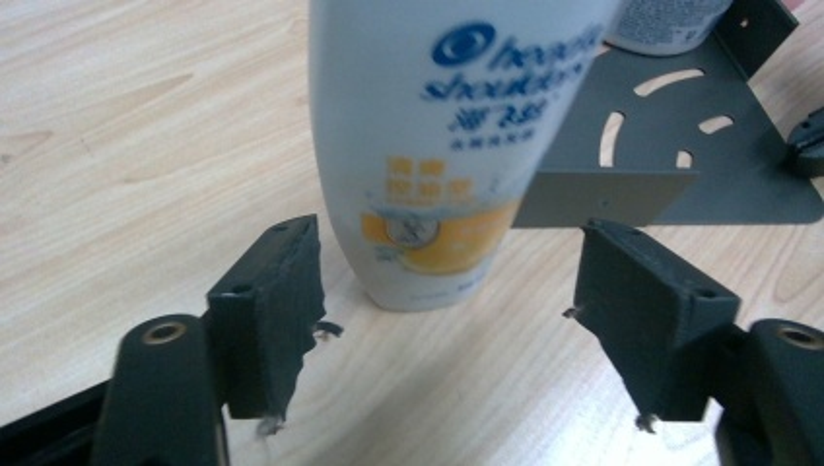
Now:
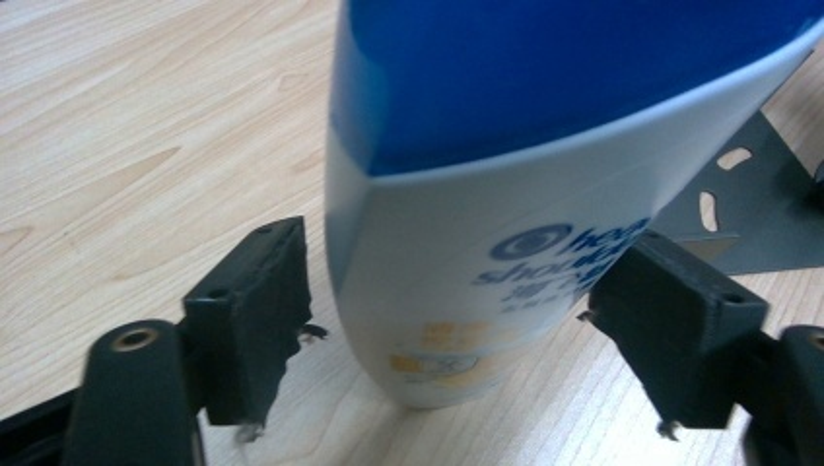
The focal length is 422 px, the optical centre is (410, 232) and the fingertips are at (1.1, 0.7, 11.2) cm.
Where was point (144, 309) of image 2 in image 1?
[150, 209]
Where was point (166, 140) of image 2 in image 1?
[180, 68]
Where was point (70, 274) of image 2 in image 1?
[84, 174]
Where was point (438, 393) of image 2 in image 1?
[407, 281]
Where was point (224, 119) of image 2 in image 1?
[236, 53]
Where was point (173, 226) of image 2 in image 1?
[181, 141]
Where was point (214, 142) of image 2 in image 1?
[225, 73]
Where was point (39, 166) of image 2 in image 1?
[61, 80]
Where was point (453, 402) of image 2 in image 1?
[424, 306]
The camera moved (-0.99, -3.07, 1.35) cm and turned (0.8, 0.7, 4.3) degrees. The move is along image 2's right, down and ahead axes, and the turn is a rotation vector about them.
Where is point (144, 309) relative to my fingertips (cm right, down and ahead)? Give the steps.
Same point in image 1: (150, 209)
Lens distortion: small
Without the rotation = (150, 209) rotated by (-0.8, -0.7, -4.3) degrees = (142, 235)
Parallax in y = 235 - 309 = -74 px
Pixels from centre = 235 - 232 = 3 px
Depth = (focal length * move down - pixels from centre * move ahead) / parallax = (422 * (-3.07) - 3 * 1.35) / (-74) = (-1295.54 - 4.05) / (-74) = -1299.59 / (-74) = 17.6 cm
Right of the camera = (x - centre x) * depth / focal length = (144 - 410) * 17.6 / 422 = -11.1 cm
Down from the camera = (y - centre y) * depth / focal length = (309 - 232) * 17.6 / 422 = 3.2 cm
Offset = (right, down, depth) - fingertips = (-11.1, 3.2, 17.6) - (1.1, 0.7, 11.2) = (-12.2, 2.5, 6.4) cm
Between the fingers? no
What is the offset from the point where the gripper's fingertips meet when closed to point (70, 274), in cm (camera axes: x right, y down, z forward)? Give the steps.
Same point in image 1: (84, 174)
Lens distortion: small
Without the rotation = (84, 174) rotated by (-0.8, -0.7, -4.3) degrees = (73, 204)
Parallax in y = 204 - 274 = -70 px
Pixels from centre = 204 - 232 = -28 px
Depth = (focal length * move down - pixels from centre * move ahead) / parallax = (422 * (-3.07) - (-28) * 1.35) / (-70) = (-1295.54 - (-37.8)) / (-70) = -1257.74 / (-70) = 18.0 cm
Right of the camera = (x - centre x) * depth / focal length = (70 - 410) * 18.0 / 422 = -14.5 cm
Down from the camera = (y - centre y) * depth / focal length = (274 - 232) * 18.0 / 422 = 1.8 cm
Offset = (right, down, depth) - fingertips = (-14.5, 1.8, 18.0) - (1.1, 0.7, 11.2) = (-15.6, 1.1, 6.8) cm
Between the fingers? no
